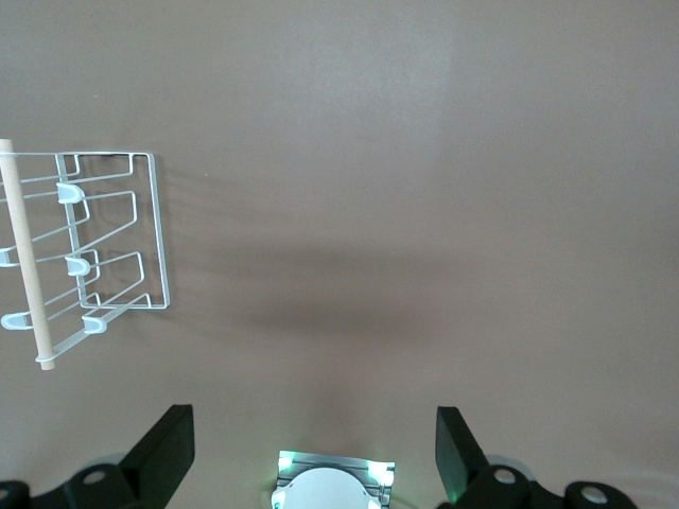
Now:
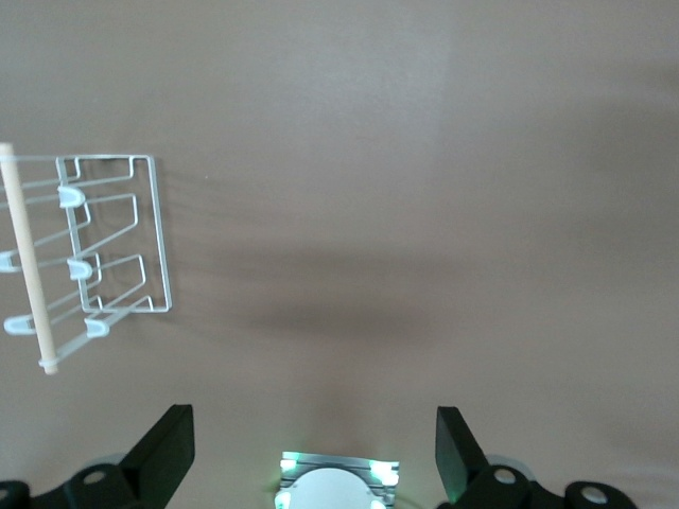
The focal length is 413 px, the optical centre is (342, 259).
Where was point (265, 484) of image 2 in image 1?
[262, 482]
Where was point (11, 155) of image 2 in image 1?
[10, 151]
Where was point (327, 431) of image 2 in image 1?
[324, 430]
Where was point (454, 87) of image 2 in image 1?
[456, 88]
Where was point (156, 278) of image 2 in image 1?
[154, 275]
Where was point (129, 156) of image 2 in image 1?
[129, 153]
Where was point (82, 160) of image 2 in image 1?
[81, 156]
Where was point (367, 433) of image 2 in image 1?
[364, 433]
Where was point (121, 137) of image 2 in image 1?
[121, 133]
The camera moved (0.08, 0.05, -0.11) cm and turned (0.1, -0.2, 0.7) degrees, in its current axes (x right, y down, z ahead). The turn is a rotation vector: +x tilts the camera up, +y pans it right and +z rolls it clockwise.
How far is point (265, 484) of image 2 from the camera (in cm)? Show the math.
Same point in image 1: (262, 482)
Lens distortion: small
With the camera's turn undone = (262, 482) rotated by (-0.1, 0.2, -0.7) degrees = (266, 484)
Disparity in x = 266 - 265 = 1 px, too small to triangulate
Depth by eye: about 70.8 cm
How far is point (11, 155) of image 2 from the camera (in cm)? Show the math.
Same point in image 1: (10, 151)
Lens distortion: small
With the camera's turn undone = (10, 151) rotated by (-0.1, 0.2, -0.7) degrees = (11, 156)
Disparity in y = 156 - 155 = 1 px, too small to triangulate
Depth by eye: about 39.5 cm
